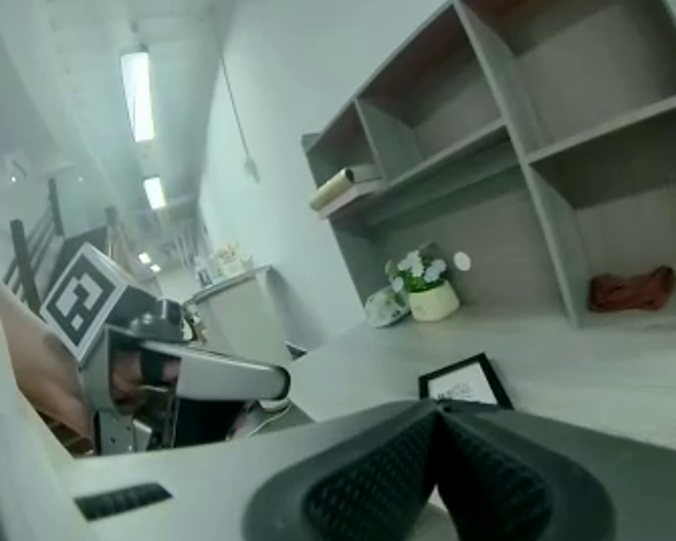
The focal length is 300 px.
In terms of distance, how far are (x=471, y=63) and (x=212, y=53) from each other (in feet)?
7.616

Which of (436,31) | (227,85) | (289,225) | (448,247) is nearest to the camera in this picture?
(436,31)

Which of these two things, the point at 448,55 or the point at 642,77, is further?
the point at 448,55

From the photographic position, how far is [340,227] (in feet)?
3.047

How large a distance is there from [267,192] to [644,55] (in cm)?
176.1

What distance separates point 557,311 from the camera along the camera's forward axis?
44.7cm

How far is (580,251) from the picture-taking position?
39.1 centimetres

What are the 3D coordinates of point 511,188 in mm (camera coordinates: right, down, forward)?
(331, -160, 508)

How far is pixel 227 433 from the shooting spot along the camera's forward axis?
0.243 meters

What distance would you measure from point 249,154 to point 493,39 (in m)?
1.723

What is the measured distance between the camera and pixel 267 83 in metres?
1.340

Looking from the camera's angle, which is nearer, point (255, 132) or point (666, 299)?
point (666, 299)

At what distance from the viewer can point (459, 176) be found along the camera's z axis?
1.950 feet

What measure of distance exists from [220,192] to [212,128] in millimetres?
613

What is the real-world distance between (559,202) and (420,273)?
0.349 m

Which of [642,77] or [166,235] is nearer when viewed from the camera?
[642,77]

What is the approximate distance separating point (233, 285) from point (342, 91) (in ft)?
3.951

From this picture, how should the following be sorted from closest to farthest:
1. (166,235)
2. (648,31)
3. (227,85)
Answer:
(648,31) → (227,85) → (166,235)

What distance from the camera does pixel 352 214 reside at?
36.46 inches

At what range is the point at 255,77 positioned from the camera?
4.735ft

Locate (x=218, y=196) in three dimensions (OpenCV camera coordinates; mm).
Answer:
(-1210, -709, 3065)

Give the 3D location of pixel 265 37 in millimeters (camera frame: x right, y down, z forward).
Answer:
(-401, -1051, 1227)

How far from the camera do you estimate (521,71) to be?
1.273 ft
